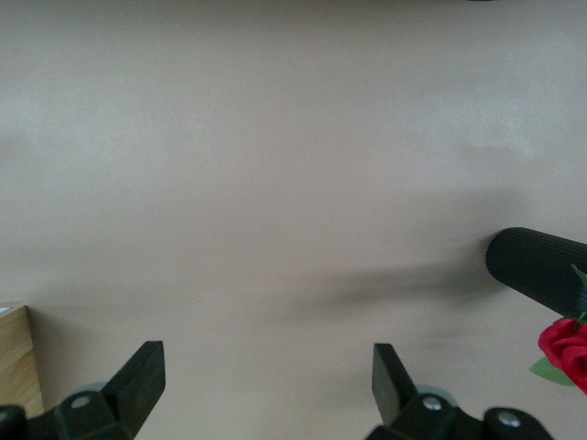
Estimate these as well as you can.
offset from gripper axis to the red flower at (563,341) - 19.8 cm right, then 3.3 cm down
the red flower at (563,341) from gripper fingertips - 21.4 cm
